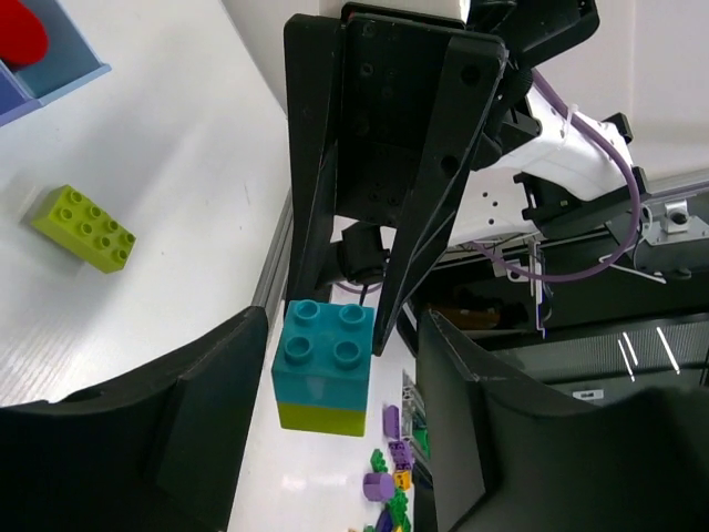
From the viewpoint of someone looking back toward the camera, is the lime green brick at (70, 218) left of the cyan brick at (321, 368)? No.
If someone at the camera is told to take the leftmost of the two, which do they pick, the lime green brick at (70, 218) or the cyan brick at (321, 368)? The lime green brick.
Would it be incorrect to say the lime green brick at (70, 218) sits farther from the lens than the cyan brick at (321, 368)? No.
